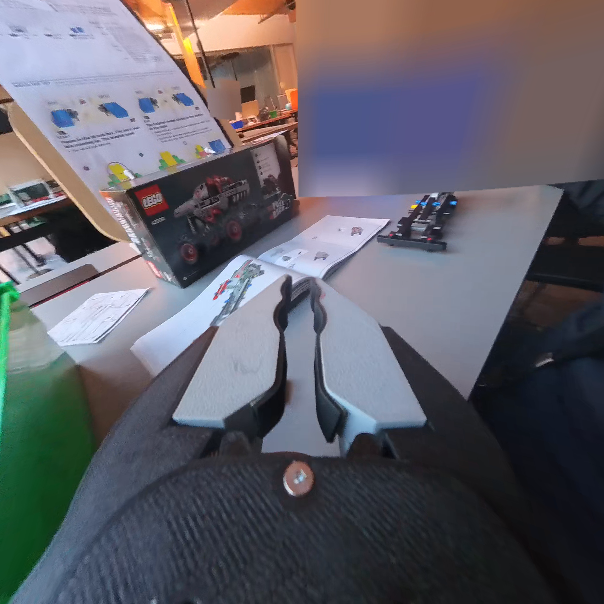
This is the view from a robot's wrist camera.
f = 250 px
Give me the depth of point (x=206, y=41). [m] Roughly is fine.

4.92 m

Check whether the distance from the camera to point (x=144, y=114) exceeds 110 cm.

no

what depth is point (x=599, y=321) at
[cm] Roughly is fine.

17 cm

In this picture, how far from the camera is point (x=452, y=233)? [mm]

349 mm

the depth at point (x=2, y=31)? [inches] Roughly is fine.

14 in

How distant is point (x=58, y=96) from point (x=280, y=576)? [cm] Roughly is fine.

61 cm

